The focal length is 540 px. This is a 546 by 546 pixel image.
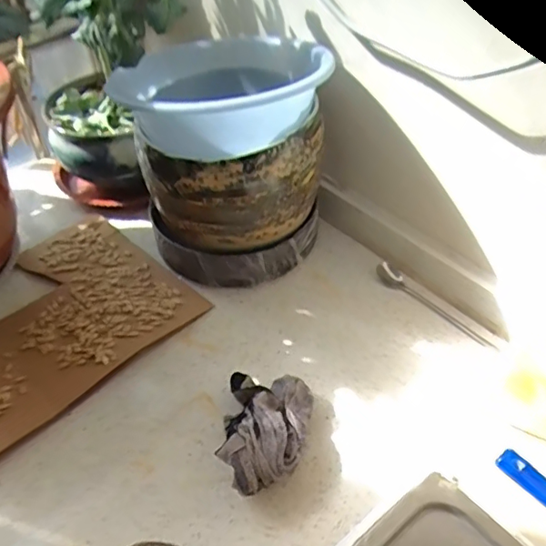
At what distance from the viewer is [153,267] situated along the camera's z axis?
0.683 m

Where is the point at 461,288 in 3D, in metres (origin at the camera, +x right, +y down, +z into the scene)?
(0.214, 0.018, 0.615)

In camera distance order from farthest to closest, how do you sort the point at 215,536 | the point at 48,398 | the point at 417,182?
the point at 417,182 > the point at 48,398 > the point at 215,536

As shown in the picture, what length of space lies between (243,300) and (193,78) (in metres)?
0.279

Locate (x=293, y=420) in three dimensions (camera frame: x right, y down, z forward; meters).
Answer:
(0.019, 0.134, 0.492)

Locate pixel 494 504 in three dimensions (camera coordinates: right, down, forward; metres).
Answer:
(0.190, 0.199, 0.465)

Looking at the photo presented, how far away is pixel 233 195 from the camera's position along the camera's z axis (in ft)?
1.858

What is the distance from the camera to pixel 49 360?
57.9 cm

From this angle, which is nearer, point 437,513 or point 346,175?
point 437,513

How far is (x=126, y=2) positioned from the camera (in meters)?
0.522

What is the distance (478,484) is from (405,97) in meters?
0.410

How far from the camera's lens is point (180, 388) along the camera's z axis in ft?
1.822

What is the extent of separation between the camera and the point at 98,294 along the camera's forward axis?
2.114 feet

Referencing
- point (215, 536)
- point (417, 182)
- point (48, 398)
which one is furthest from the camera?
point (417, 182)

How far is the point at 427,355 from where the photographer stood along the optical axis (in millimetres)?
582

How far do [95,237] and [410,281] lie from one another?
0.413 metres

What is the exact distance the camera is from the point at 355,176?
0.685m

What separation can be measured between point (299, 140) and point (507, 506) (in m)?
0.392

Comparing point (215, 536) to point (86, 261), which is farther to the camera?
point (86, 261)

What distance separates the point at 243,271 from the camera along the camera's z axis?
63.3 cm

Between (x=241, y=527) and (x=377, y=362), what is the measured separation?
217mm

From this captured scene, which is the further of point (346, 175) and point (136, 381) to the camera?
point (346, 175)

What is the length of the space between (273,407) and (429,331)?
212 millimetres
